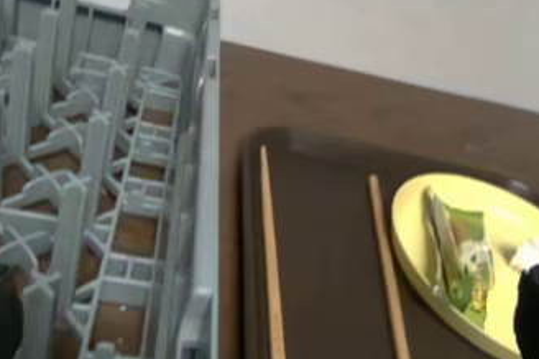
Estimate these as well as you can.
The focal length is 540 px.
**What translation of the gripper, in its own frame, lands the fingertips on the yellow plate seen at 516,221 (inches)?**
Right 9 in, down 8 in and forward 12 in.

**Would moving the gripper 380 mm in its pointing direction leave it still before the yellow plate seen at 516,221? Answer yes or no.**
No.

